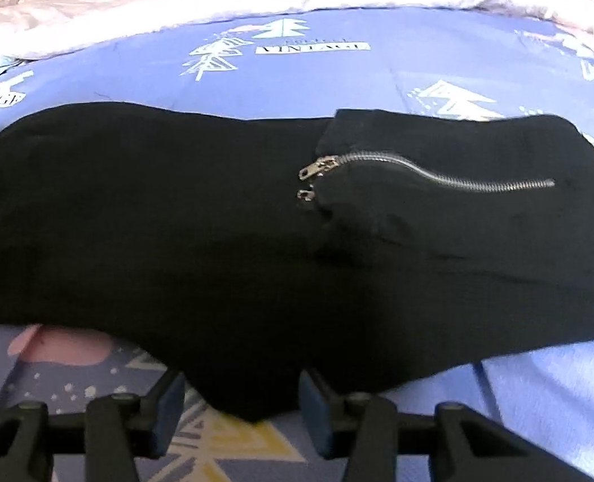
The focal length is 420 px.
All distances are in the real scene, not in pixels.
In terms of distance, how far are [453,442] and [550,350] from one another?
0.141 meters

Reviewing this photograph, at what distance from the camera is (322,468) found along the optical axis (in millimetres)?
138

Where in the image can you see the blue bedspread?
[531,423]

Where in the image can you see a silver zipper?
(428,173)

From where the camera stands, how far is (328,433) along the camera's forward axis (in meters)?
0.089

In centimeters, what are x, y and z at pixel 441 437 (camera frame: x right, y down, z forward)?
(3.2, 4.1, 7.9)

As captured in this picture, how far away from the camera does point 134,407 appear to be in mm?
88

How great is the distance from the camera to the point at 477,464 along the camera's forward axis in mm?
62

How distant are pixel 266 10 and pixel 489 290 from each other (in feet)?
2.599

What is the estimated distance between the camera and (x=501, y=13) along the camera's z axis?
2.384 ft

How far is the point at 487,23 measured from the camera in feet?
2.199

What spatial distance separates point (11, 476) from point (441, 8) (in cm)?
94.1

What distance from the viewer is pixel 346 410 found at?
0.095m

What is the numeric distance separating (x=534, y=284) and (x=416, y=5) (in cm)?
75.8

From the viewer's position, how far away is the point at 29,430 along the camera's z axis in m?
0.066

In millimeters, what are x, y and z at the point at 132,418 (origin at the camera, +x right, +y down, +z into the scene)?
(-37, 40, 84)
